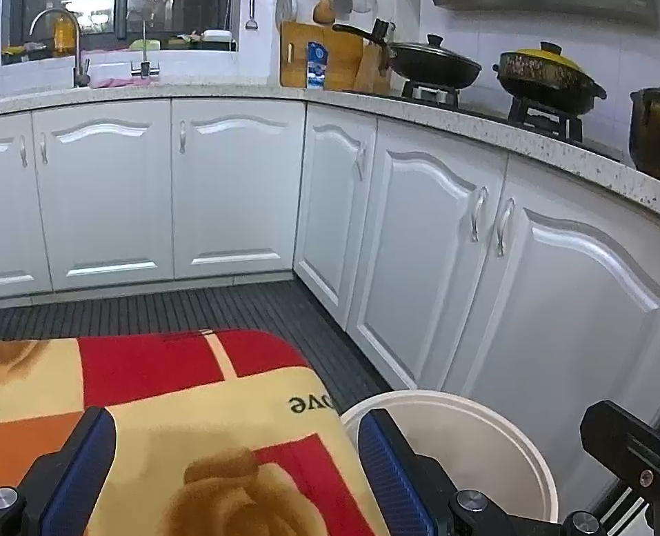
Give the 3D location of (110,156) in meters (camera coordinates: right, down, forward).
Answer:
(-0.688, -0.380, 1.208)

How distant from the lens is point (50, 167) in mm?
1124

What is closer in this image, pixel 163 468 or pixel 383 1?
pixel 163 468

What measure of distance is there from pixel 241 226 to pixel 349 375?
67.7 centimetres

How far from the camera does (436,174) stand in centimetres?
89.9

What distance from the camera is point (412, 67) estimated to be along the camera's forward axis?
1.192m

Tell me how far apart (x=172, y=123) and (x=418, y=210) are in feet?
2.737

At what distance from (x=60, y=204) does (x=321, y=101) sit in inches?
36.27

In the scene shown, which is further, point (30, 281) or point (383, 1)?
point (383, 1)

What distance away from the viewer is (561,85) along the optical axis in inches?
30.99

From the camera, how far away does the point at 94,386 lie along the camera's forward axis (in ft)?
1.038

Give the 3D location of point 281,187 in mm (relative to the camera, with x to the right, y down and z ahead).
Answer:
(-172, -292, 1529)

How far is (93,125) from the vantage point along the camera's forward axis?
44.91 inches

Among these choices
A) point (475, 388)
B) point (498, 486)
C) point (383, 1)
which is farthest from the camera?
point (383, 1)

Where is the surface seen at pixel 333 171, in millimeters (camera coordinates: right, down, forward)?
(18, -304, 1325)

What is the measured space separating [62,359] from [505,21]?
5.177 feet

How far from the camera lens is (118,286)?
1406 millimetres

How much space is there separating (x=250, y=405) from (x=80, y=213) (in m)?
1.216

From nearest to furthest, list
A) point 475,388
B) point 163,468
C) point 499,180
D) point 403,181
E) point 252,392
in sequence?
1. point 163,468
2. point 252,392
3. point 499,180
4. point 475,388
5. point 403,181

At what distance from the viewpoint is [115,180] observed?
1.250 meters

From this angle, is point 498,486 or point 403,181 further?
point 403,181

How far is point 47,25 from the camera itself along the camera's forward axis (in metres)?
1.335

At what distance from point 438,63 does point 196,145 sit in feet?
2.691
